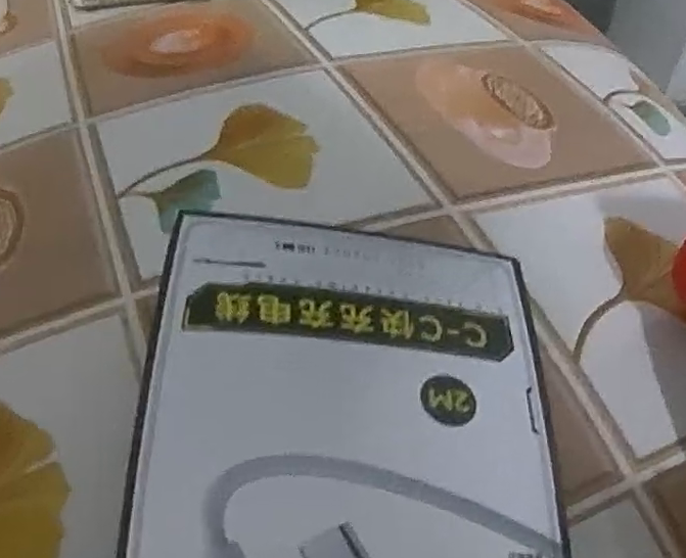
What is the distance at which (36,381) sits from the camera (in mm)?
149

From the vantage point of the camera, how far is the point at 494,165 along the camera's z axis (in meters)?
0.22

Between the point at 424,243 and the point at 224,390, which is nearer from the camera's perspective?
the point at 224,390

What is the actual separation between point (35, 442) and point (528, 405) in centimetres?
11.6

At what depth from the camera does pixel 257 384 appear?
0.413 ft

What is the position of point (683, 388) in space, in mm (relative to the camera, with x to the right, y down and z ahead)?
(97, 26, 159)

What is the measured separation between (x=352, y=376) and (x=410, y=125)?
4.98 inches

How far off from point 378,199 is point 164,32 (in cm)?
15.5

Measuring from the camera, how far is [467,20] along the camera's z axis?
0.975ft

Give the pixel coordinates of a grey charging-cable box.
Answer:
(337, 474)

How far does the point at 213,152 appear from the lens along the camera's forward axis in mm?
211

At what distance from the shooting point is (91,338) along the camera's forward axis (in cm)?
15.8

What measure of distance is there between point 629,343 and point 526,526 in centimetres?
7.9

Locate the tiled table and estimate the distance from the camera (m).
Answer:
(215,55), 0.259 m

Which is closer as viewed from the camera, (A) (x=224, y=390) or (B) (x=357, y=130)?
(A) (x=224, y=390)

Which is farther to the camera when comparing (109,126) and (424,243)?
(109,126)

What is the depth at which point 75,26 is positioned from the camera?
288 millimetres

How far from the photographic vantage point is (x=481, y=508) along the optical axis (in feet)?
0.37

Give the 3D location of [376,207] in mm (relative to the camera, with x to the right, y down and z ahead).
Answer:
(10, -22, 195)
